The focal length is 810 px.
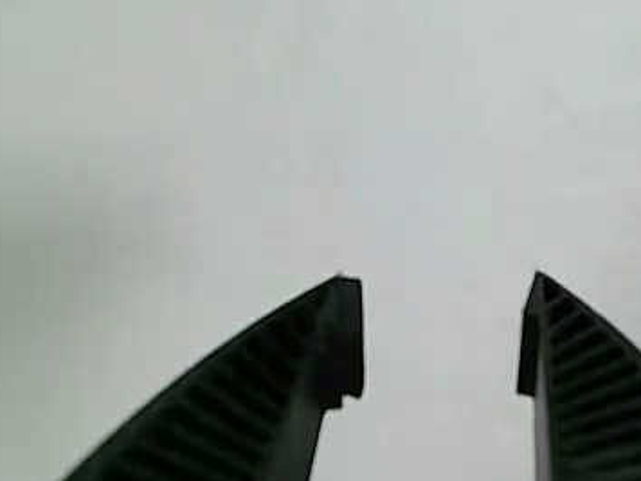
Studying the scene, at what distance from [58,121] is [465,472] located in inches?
6.16

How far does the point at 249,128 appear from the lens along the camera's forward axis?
0.25 meters

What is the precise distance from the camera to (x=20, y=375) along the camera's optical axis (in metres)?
0.24

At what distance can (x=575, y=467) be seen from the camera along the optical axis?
0.09 metres

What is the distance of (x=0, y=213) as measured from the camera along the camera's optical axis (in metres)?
0.24

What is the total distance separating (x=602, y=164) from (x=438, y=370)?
82mm

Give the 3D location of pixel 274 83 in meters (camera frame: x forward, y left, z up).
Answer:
(0.249, 0.014, 0.048)

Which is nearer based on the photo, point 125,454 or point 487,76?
point 125,454

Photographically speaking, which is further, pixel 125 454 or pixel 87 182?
pixel 87 182

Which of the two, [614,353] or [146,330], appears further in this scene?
[146,330]

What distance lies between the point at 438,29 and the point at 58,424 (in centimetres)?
16.0

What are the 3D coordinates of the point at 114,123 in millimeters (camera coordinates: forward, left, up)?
(248, 61, 35)

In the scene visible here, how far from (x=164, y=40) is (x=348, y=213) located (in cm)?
7.7

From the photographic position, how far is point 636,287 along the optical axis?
0.24m

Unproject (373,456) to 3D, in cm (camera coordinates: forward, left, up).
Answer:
(23.6, -1.5, -6.1)

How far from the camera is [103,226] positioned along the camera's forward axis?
0.24 m

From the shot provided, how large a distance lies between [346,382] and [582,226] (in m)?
0.14

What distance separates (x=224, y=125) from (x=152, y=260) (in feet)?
0.15

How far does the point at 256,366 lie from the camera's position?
11.2 cm

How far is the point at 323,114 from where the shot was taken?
0.812 ft

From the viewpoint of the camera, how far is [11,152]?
0.25 metres
